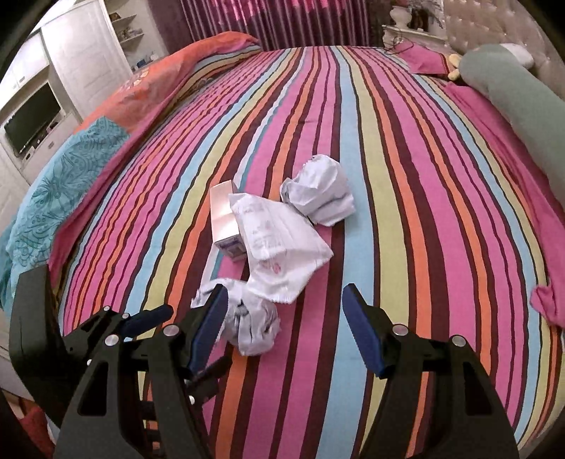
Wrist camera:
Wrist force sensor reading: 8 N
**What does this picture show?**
A black robot gripper reaches over a bed with a colourful striped cover, on which some crumpled pale items and a small box are lying.

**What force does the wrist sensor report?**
The wrist sensor reports a force of 8 N.

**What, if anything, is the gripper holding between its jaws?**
The gripper is not holding anything between its jaws.

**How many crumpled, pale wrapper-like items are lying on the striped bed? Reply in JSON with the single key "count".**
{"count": 3}

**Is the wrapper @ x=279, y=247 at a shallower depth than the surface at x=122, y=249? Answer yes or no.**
Yes

